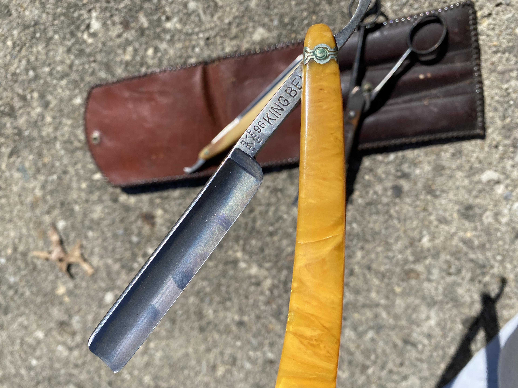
Q1. Of the dried leaf located at x=63, y=255 and the barber scissors located at x=365, y=88, which sits deeper in the scene?
A1. the dried leaf

Q2. Work out how far the spot at pixel x=124, y=52 is from the camera's viewpoint. Use cm.
A2. 46.4 centimeters

Q3. Is the gap between the camera and the scissor handle located at x=422, y=24 smaller than 80 centimeters?
A3. yes

Q4. If I'm looking through this camera, how far away is the spot at pixel x=63, y=8? Use cm.
A4. 47.2 centimeters

Q5. What distance separates the spot at pixel x=392, y=164 from the camera? Use cm.
A5. 43.7 centimeters

Q6. How far off is the spot at pixel x=160, y=170 from whoever took this picture? Use cm.
A6. 44.7 centimeters

